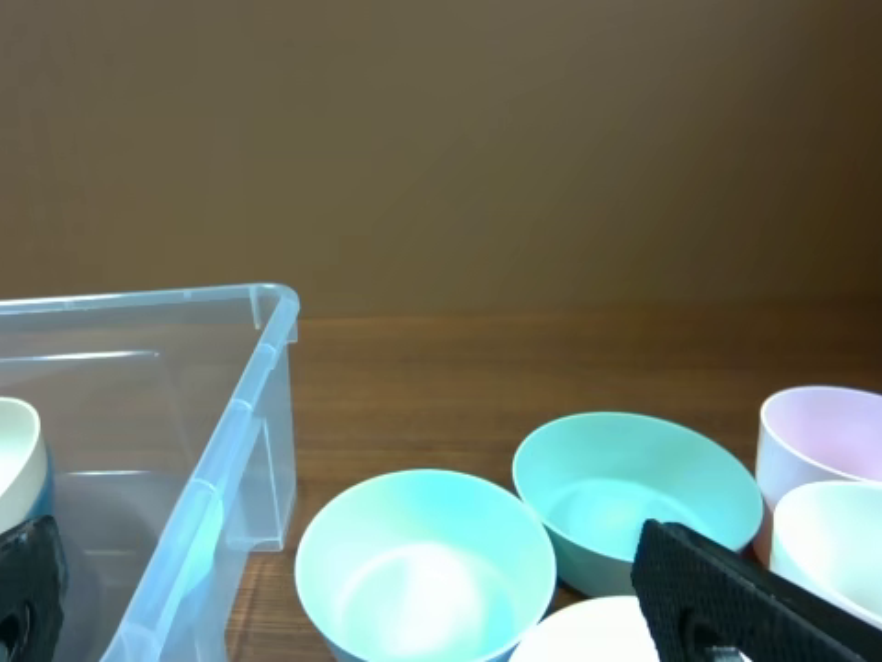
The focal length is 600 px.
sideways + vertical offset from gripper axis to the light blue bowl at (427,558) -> 3.3 centimetres to the right and 17.9 centimetres down, roughly.
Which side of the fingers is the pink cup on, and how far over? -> Roughly 24.4 centimetres to the right for the pink cup.
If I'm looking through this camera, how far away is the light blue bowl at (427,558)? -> 32.7 centimetres, roughly.
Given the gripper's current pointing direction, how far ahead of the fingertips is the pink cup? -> Still 18.6 centimetres.
